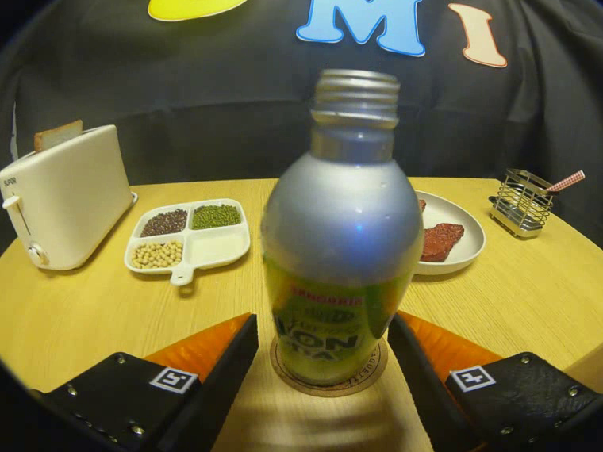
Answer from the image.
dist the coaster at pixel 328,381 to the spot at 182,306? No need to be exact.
about 0.16 meters
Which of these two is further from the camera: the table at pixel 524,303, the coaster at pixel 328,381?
the table
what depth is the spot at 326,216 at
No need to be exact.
about 0.07 meters
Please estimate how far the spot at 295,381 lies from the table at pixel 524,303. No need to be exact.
about 0.26 meters
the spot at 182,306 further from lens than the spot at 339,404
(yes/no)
yes
